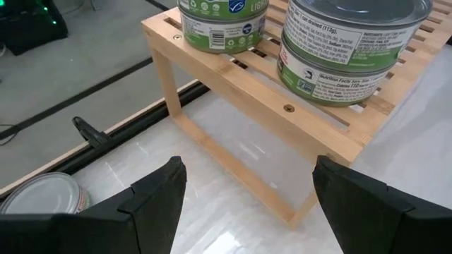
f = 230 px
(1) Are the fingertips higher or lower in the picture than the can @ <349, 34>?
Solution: Lower
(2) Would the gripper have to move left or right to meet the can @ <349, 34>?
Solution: Right
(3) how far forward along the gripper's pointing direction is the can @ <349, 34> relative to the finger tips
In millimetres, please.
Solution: About 44 mm
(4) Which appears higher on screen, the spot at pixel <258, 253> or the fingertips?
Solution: The fingertips
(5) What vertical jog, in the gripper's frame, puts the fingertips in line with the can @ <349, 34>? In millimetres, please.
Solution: 62 mm up
